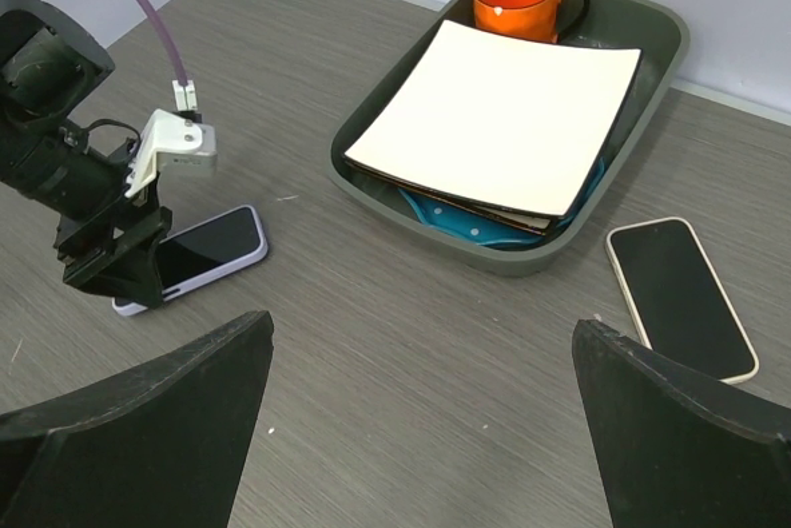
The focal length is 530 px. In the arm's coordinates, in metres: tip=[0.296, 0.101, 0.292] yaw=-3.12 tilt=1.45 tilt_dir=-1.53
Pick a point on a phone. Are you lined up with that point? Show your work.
Phone: pixel (684, 317)
Going straight down, the gripper lands at: (469, 495)
Gap right in the image ≈ 0.177 m
Gap up in the image ≈ 0.126 m
Image right, in the arm's axes = (cos(yaw), sin(yaw)) = (cos(-3.12), sin(-3.12)) = (-1.000, -0.022)
Image up, in the arm's axes = (-sin(yaw), cos(yaw)) = (0.022, -1.000)
Move = gap right × image right + gap up × image up = 0.177 × (-1.000, -0.022) + 0.126 × (0.022, -1.000) = (-0.174, -0.130) m
Target = tip + move = (0.296, 0.101) + (-0.174, -0.130) = (0.122, -0.029) m
Length of the move = √((-0.174)² + (-0.130)²) = 0.217 m
Lined up (within 0.02 m)? 0.217 ≥ 0.02, so no
